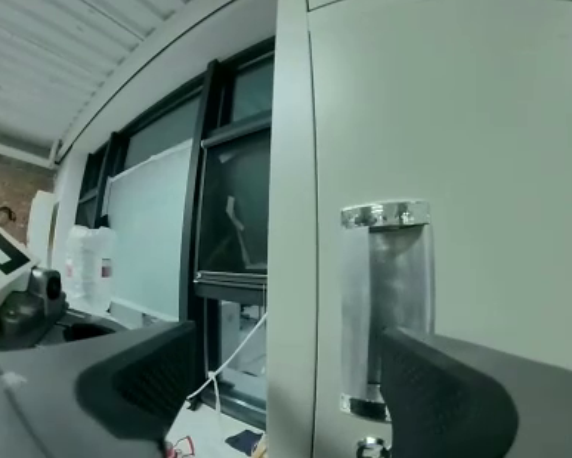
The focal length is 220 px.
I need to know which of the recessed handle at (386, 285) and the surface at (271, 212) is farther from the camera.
The more distant is the surface at (271, 212).

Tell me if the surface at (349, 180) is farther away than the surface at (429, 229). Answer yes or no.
yes

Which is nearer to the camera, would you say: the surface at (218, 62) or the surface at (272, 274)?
The surface at (272, 274), I think.

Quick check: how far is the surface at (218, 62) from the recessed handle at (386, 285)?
~1.842 meters

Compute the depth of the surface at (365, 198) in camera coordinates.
About 0.108 meters from the camera.

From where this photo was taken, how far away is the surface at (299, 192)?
It's about 0.126 meters away.

